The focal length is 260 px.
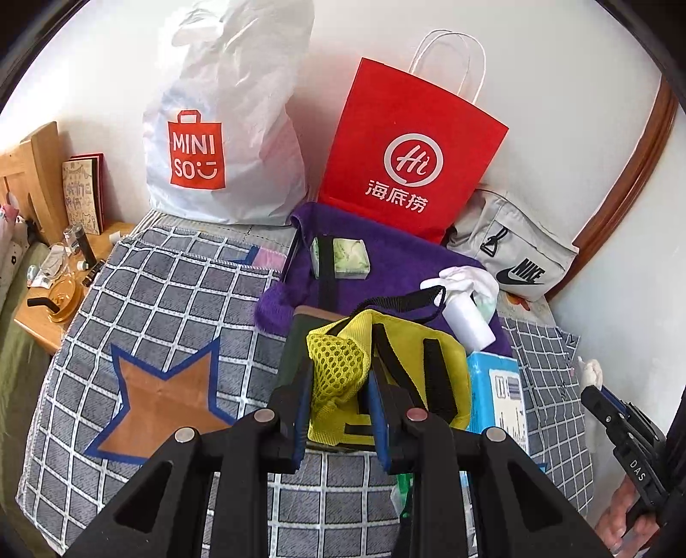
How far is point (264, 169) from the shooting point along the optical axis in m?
0.275

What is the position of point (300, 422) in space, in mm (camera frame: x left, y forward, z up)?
(13, 79, -40)

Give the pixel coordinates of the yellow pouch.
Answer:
(386, 378)

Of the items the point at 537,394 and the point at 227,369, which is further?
the point at 537,394

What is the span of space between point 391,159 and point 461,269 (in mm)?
190

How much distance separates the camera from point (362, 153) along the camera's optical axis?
12.79 inches

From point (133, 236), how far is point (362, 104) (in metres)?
0.363

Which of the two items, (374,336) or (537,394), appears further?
(537,394)

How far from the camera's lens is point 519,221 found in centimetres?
38.2

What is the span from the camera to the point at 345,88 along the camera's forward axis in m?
0.323

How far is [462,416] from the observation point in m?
0.121

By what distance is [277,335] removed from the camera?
28.2 cm

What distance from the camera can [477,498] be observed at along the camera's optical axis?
51mm

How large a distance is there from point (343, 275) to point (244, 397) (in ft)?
0.648

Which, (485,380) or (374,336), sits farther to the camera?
(485,380)

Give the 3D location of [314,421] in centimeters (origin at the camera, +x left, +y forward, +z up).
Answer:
(1.0, 10.3, -5.2)

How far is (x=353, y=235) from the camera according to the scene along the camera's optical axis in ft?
1.339

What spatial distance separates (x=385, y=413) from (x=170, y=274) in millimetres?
310
